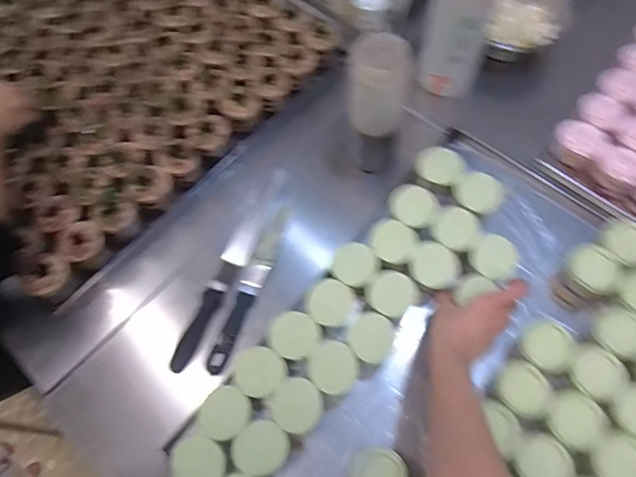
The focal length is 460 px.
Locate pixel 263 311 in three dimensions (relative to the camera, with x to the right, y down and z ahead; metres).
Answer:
(-0.075, 0.100, 0.635)

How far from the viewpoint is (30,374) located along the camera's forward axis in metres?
0.627

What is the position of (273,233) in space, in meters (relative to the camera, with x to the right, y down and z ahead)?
(-0.064, -0.007, 0.672)

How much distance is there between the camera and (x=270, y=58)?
73.1 centimetres

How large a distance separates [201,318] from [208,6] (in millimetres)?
530

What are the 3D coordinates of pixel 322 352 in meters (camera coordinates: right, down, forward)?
(0.005, 0.135, 0.546)

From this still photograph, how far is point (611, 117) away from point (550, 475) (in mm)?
477

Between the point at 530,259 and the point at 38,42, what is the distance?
871 mm

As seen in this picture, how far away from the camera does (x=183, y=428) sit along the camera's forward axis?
568 mm

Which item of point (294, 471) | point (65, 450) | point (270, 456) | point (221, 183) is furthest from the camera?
point (65, 450)

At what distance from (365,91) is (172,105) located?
0.316 m

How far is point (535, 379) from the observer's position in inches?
20.62

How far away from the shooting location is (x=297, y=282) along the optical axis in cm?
64.8

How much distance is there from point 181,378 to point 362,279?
0.271 meters

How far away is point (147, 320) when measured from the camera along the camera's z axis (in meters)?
0.641

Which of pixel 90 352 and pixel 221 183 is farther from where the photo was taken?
pixel 221 183

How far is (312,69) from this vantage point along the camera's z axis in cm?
74.2

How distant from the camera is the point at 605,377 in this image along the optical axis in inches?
20.15

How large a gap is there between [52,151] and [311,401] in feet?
1.733

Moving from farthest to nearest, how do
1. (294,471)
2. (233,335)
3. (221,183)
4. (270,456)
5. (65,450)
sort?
(65,450) > (221,183) > (233,335) > (294,471) > (270,456)

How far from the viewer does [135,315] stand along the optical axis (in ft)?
2.123

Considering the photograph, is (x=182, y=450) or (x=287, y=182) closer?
(x=182, y=450)

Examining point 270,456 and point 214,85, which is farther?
point 214,85
